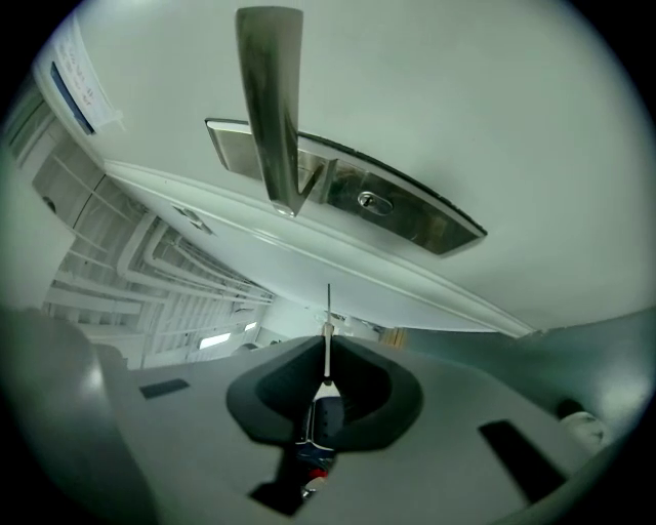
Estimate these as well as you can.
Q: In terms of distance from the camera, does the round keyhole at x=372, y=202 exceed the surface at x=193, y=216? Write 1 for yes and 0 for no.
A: 0
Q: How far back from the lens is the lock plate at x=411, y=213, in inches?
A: 5.5 in
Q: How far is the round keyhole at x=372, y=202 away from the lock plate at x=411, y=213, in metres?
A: 0.040 m
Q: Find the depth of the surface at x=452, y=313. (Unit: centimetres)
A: 35.9 cm
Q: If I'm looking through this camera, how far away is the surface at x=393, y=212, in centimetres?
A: 14.7 cm
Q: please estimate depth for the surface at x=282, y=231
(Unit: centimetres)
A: 27.6 cm
